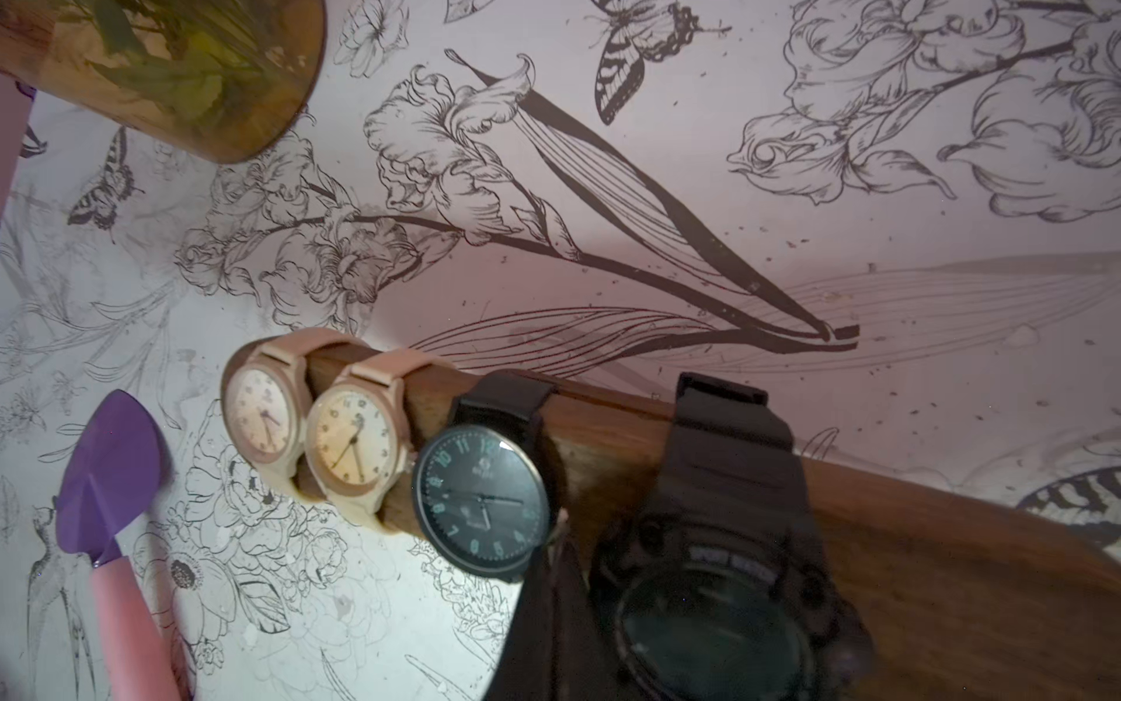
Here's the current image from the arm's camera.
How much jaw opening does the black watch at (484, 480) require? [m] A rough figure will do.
Close to 0.04 m.
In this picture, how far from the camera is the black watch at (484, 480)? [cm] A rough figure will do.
Looks like 10 cm.
